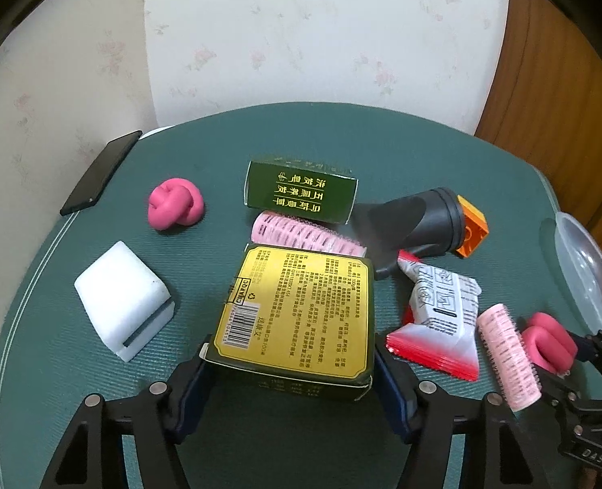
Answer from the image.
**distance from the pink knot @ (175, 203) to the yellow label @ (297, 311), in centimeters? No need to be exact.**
14 cm

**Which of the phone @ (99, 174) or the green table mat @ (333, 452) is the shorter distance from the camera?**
The green table mat

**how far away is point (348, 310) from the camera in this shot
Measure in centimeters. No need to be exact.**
9 cm

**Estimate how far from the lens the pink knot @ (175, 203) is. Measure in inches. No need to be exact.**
7 in

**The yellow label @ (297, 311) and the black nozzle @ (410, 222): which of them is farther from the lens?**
The black nozzle

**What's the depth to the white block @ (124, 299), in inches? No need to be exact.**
4 in

